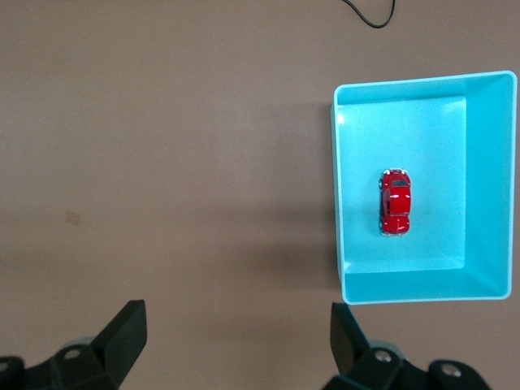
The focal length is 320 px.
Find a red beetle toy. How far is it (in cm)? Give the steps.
Location: (394, 183)
Endpoints: (395, 169), (395, 235)
Span in the image = 235 - 169 = 66 px
Physical span ≈ 11.0 cm
Distance from the camera = focal length × physical span / span in the image = 320 × 11.0 / 66 = 53.3 cm
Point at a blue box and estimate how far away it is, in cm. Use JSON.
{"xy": [447, 129], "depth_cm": 52.1}
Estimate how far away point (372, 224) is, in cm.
55.1
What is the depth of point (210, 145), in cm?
55.6
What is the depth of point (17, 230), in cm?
60.3
